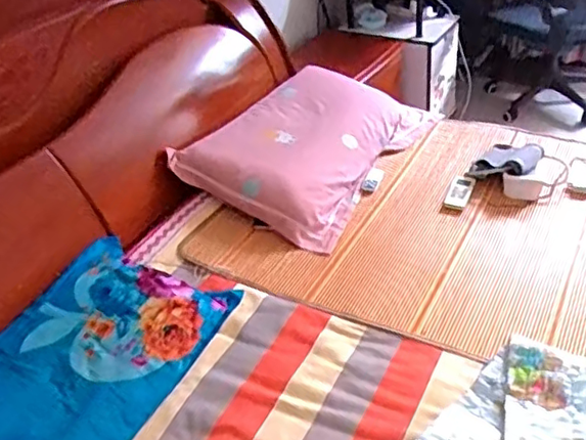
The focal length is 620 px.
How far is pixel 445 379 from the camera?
113.7 centimetres

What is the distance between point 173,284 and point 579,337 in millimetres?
825

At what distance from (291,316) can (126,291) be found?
359mm

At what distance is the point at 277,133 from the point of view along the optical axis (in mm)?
1693

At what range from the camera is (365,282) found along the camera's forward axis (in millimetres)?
1399

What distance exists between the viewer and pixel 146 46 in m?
1.748

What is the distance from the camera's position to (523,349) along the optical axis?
1132 millimetres

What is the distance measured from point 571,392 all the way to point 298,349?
507 millimetres

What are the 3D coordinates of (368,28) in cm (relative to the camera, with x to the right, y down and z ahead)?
(32.8, -83.0, 268.8)

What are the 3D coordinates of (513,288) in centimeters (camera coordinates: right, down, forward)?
(47.4, 14.6, 131.8)

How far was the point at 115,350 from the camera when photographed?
122.6 centimetres

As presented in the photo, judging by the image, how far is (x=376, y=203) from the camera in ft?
5.339

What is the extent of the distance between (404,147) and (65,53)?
931 millimetres

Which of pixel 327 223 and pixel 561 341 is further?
pixel 327 223

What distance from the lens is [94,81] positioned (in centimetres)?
161.4

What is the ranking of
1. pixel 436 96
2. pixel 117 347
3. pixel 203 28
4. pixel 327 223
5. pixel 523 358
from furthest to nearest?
pixel 436 96, pixel 203 28, pixel 327 223, pixel 117 347, pixel 523 358

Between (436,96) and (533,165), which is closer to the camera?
(533,165)

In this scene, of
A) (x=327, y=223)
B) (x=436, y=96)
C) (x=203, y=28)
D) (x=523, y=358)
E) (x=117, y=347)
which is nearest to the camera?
(x=523, y=358)

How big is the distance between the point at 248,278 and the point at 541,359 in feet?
2.159

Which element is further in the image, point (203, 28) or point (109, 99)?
point (203, 28)

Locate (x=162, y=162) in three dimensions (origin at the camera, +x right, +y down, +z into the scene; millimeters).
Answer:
(-330, -146, 1595)

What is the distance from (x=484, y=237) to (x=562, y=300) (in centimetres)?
25.6

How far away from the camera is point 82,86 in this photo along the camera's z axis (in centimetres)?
158.2
